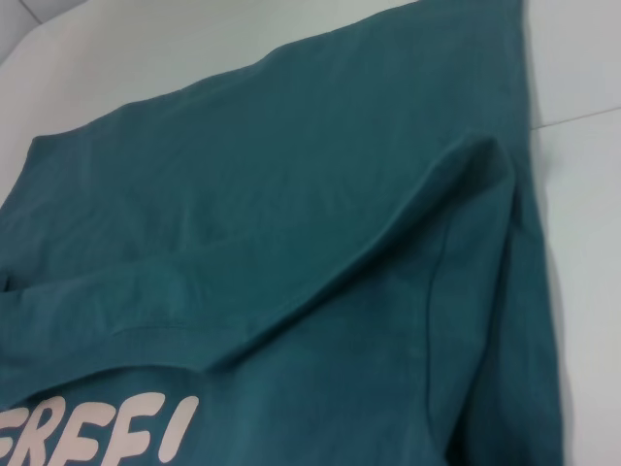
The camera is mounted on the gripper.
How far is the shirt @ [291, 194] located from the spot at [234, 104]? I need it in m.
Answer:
0.160 m
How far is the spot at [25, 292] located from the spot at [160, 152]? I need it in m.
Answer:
0.158 m
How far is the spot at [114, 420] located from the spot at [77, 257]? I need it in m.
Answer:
0.180 m
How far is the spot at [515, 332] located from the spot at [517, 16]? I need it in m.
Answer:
0.246 m
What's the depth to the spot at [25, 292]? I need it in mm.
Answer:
472 mm
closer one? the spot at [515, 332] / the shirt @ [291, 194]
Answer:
the spot at [515, 332]
